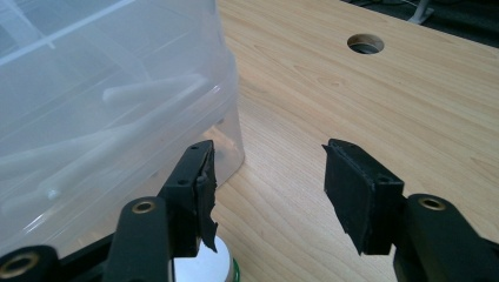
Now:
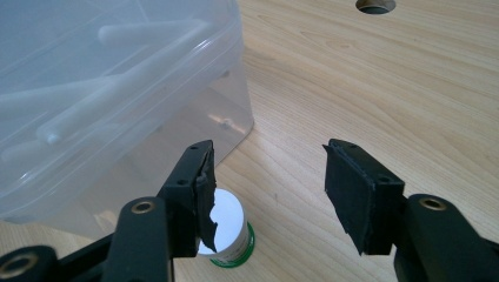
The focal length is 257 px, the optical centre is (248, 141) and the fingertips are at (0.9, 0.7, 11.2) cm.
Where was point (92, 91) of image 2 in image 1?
[94, 146]
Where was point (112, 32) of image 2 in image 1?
[116, 94]
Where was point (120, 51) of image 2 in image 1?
[123, 108]
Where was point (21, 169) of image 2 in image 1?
[22, 223]
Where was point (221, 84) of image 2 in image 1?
[216, 128]
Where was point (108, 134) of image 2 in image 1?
[109, 182]
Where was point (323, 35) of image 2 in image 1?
[315, 71]
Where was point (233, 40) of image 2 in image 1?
[229, 92]
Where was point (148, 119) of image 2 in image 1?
[147, 167]
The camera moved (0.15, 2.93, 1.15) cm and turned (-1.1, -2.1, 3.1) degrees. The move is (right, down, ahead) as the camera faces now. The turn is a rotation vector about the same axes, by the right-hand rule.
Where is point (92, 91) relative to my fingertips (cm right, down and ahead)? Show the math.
Match in image 1: (94, 146)
Lens distortion: small
With the camera's turn undone = (94, 146) rotated by (1.1, 2.1, -3.1) degrees = (107, 149)
Disparity in y = 149 − 91 = 58 px
Pixels from centre = 149 − 141 = 8 px
Depth = (focal length × move down − pixels from centre × move ahead) ÷ disparity = (257 × 2.93 − 8 × 1.15) ÷ 58 = (753.01 − 9.2) ÷ 58 = 743.81 ÷ 58 = 12.8 cm
Right of the camera = (x − centre x) × depth ÷ focal length = (92 − 248) × 12.8 ÷ 257 = -7.8 cm
Down from the camera = (y − centre y) × depth ÷ focal length = (91 − 141) × 12.8 ÷ 257 = -2.5 cm
From the fingertips = (right, down, depth) − fingertips = (-7.8, -2.5, 12.8) − (0.9, 0.7, 11.2) = (-8.7, -3.2, 1.6) cm
Between the fingers? no
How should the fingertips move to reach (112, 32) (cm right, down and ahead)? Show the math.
Match in image 1: (116, 94)
Lens distortion: small
With the camera's turn undone = (116, 94) rotated by (1.1, 2.1, -3.1) degrees = (125, 97)
Disparity in y = 97 − 32 = 65 px
Pixels from centre = 97 − 141 = -44 px
Depth = (focal length × move down − pixels from centre × move ahead) ÷ disparity = (257 × 2.93 − (-44) × 1.15) ÷ 65 = (753.01 − (-50.6)) ÷ 65 = 803.61 ÷ 65 = 12.4 cm
Right of the camera = (x − centre x) × depth ÷ focal length = (112 − 248) × 12.4 ÷ 257 = -6.6 cm
Down from the camera = (y − centre y) × depth ÷ focal length = (32 − 141) × 12.4 ÷ 257 = -5.3 cm
From the fingertips = (right, down, depth) − fingertips = (-6.6, -5.3, 12.4) − (0.9, 0.7, 11.2) = (-7.5, -6.0, 1.2) cm
Between the fingers? no
